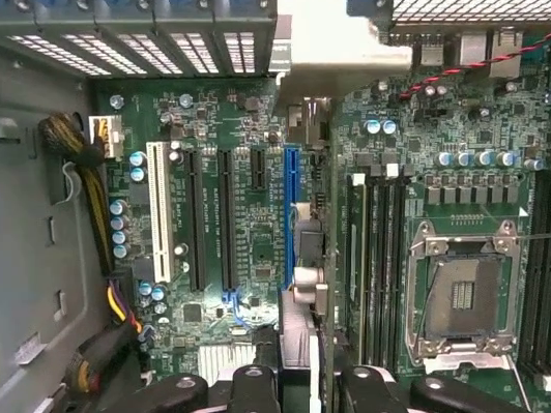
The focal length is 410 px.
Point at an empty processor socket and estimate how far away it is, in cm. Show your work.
Pixel: (464, 294)
Edges: (462, 235), (462, 362)
Apparent size = 362 − 235 = 127 px
True size ≈ 8.7 cm
Distance = focal length × true size ÷ apparent size = 410 × 8.7 ÷ 127 = 28.1 cm
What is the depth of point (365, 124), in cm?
25.3
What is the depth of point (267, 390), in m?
0.098
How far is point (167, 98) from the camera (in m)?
0.247
